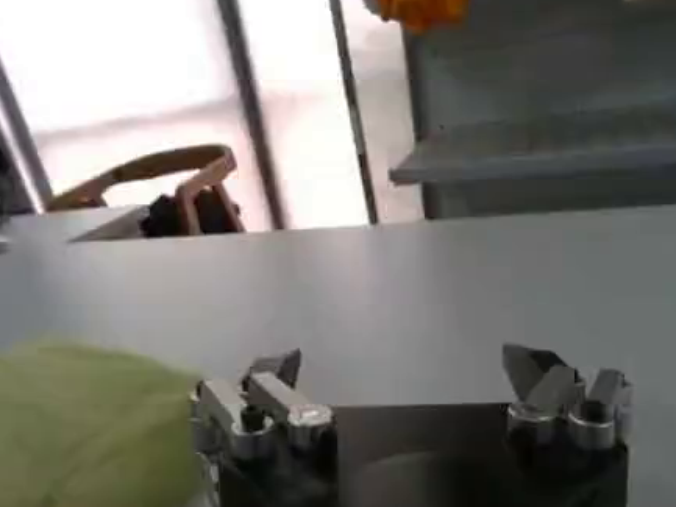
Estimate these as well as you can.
So is the spot at x=558, y=314 further from the camera than 2 feet, would you say? (Y/N)
N.
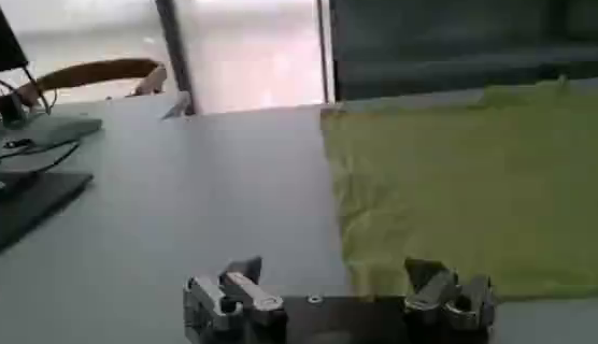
So is the spot at x=224, y=205 further from the camera than 2.3 feet, would you say? (Y/N)
N.
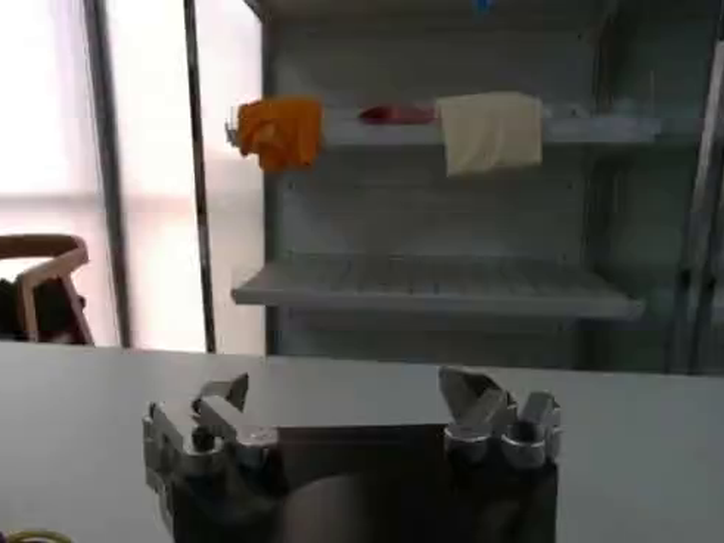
So is the spot at x=515, y=90 further from the camera than 9 feet, would you say? (Y/N)
N.
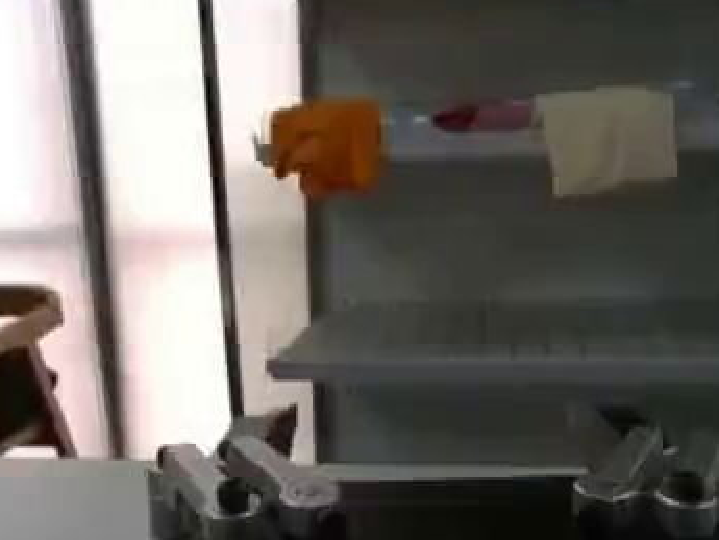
So is the spot at x=103, y=505 further from the camera than 0.95 feet, would you say? (Y/N)
Y.
